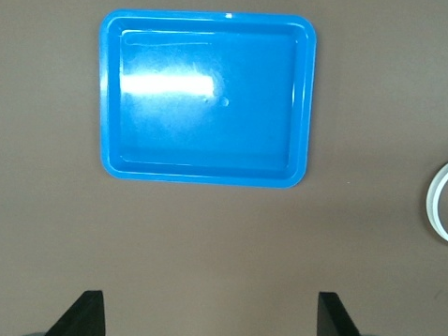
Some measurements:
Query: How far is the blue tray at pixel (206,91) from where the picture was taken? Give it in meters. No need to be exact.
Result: Close to 0.59 m.
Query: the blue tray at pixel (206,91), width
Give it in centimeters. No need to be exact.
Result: It measures about 33 cm.
